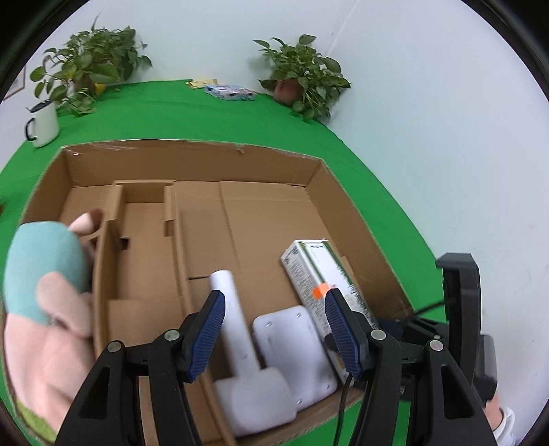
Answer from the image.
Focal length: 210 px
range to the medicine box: 25.8 centimeters
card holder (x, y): Card holder not visible
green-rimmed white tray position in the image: Not found
